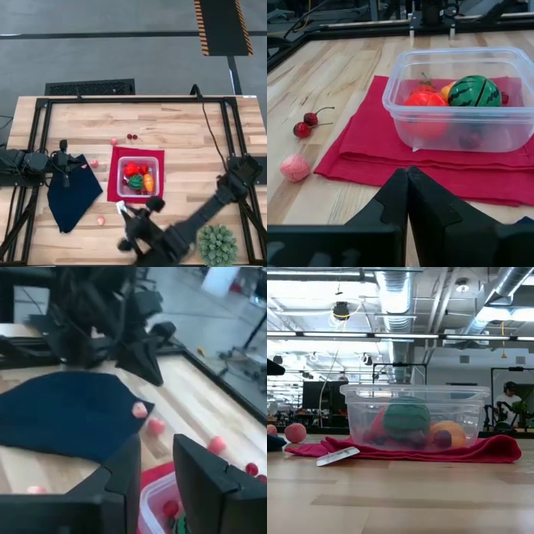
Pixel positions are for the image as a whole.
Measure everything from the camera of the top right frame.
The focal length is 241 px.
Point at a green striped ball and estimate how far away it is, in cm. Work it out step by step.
Position in the image: (475, 90)
Edge pixels: (450, 90), (499, 90)
Apparent span = 499 - 450 = 49 px
Actual span ≈ 5.4 cm
Depth = focal length × actual span / apparent span = 241 × 5.4 / 49 = 26.6 cm
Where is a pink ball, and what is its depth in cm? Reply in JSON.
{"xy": [295, 167], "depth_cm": 26.0}
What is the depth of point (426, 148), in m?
0.28
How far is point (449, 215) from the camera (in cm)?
6.3
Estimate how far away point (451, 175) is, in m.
0.25
